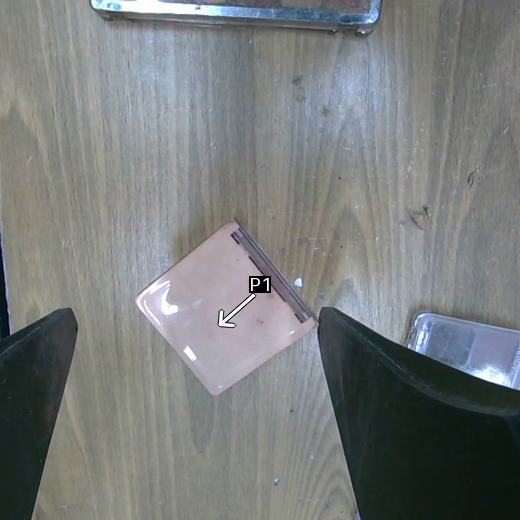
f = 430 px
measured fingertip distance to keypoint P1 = 0.066 m
